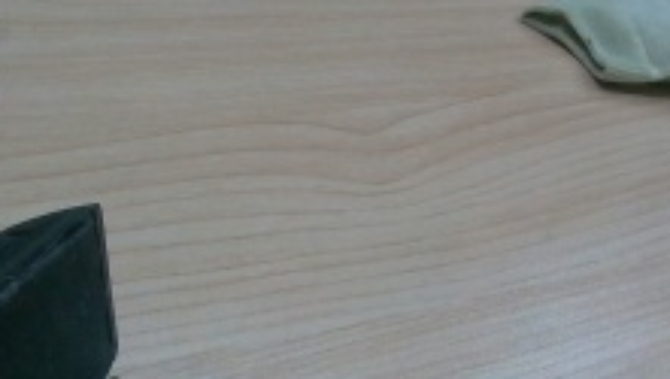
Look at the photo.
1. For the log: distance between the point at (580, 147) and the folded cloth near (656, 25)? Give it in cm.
They're about 7.0cm apart.
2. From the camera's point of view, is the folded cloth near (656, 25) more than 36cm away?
nope
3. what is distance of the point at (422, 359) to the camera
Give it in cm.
The camera is 15.1cm from the point at (422, 359).
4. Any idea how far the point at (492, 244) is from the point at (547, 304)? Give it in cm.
Straight line: 2.4cm.
